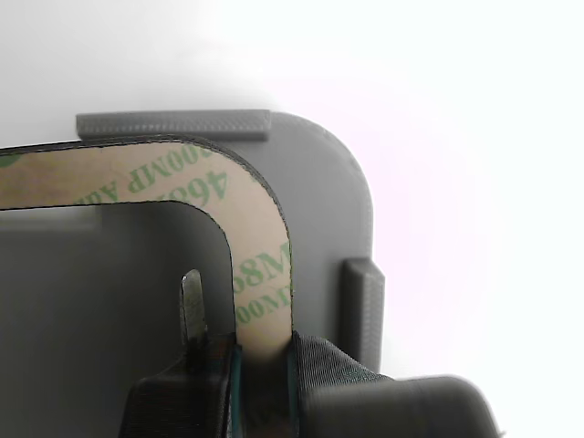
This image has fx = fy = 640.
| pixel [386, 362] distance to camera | 260mm |
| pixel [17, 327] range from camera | 200mm |
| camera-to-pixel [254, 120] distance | 168mm |
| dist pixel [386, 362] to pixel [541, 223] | 90mm |
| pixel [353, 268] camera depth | 185mm |
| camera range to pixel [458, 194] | 251mm |
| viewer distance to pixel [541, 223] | 255mm |
